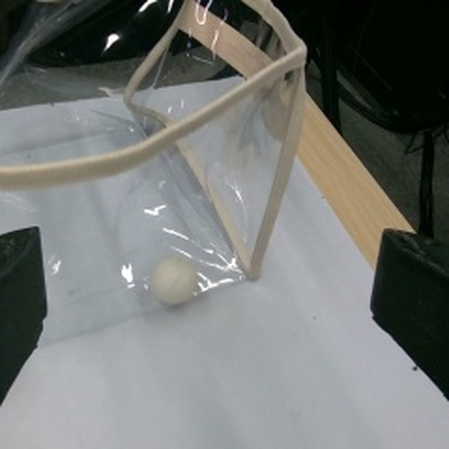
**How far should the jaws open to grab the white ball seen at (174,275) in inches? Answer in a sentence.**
For the white ball seen at (174,275), the width is 1.6 inches.

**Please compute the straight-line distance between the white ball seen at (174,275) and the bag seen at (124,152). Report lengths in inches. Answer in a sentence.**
The 3D distance between the white ball seen at (174,275) and the bag seen at (124,152) comes to 8.5 inches.

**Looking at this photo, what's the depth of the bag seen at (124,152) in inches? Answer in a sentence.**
Seen from the camera, the bag seen at (124,152) lies at a depth of 6.1 inches.

